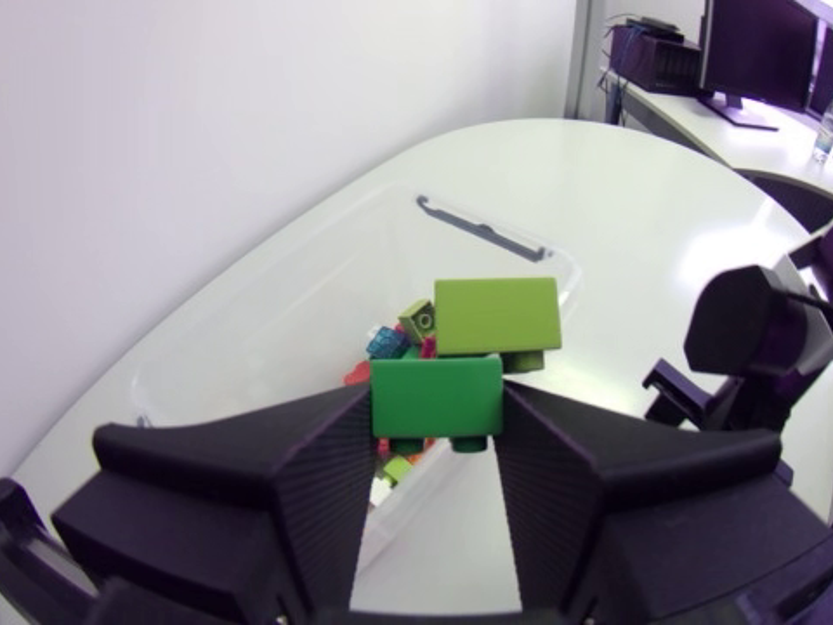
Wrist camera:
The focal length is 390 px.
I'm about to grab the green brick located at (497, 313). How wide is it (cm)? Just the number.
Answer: 1.7
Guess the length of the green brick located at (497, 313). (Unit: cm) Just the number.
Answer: 3.0
